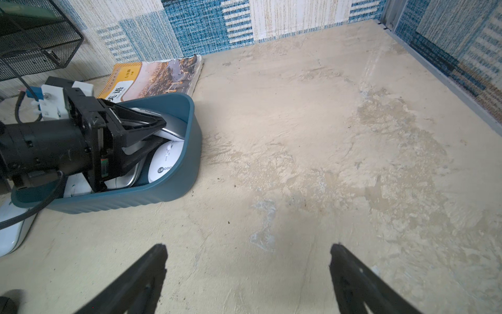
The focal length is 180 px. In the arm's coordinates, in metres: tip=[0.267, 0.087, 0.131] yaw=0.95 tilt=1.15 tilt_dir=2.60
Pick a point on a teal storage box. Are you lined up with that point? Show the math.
Teal storage box: at (170, 188)
Spot straight below the gripper: (268, 281)
Gap right in the picture ≈ -0.117 m
Gap up in the picture ≈ 0.091 m
Picture right, in the arm's axes = (cos(yaw), sin(yaw)) = (cos(0.95), sin(0.95)) = (0.582, 0.813)
Picture up, in the arm's axes = (-sin(yaw), cos(yaw)) = (-0.813, 0.582)
Move = gap right × picture right + gap up × picture up = -0.117 × (0.582, 0.813) + 0.091 × (-0.813, 0.582) = (-0.142, -0.042) m
Target = tip + move = (0.267, 0.087) + (-0.142, -0.042) = (0.125, 0.045) m
Distance to move = √((-0.142)² + (-0.042)²) = 0.148 m
Lined up (within 0.02 m)? 0.148 ≥ 0.02, so no
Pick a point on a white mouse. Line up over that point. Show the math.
White mouse: at (168, 153)
Spot straight below the gripper: (268, 281)
Gap right in the picture ≈ -0.136 m
Gap up in the picture ≈ 0.147 m
Picture right, in the arm's axes = (cos(yaw), sin(yaw)) = (cos(0.95), sin(0.95)) = (0.582, 0.813)
Picture up, in the arm's axes = (-sin(yaw), cos(yaw)) = (-0.813, 0.582)
Move = gap right × picture right + gap up × picture up = -0.136 × (0.582, 0.813) + 0.147 × (-0.813, 0.582) = (-0.199, -0.025) m
Target = tip + move = (0.267, 0.087) + (-0.199, -0.025) = (0.068, 0.062) m
Distance to move = √((-0.199)² + (-0.025)²) = 0.201 m
Already lined up (within 0.02 m)? 0.201 ≥ 0.02, so no
